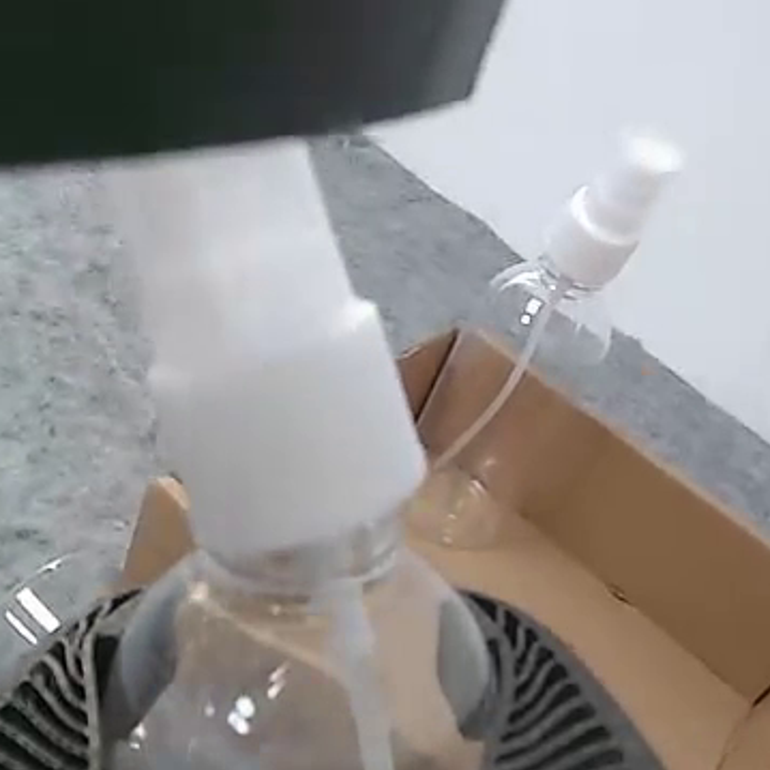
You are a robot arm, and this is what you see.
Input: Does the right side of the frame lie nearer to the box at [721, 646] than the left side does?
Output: yes
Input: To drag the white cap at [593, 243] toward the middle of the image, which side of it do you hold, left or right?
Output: left
